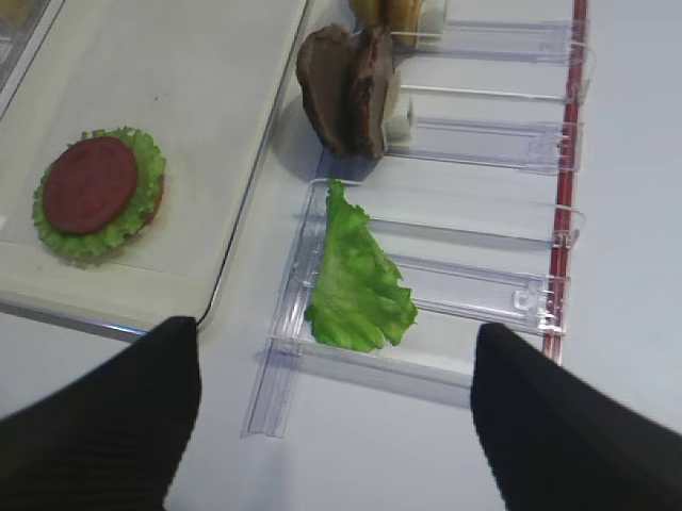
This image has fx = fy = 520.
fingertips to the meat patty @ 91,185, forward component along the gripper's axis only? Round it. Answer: 11 in
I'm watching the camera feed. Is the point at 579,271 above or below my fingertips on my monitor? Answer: Above
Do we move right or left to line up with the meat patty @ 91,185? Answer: Left
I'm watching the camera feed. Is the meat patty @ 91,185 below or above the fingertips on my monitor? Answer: Above
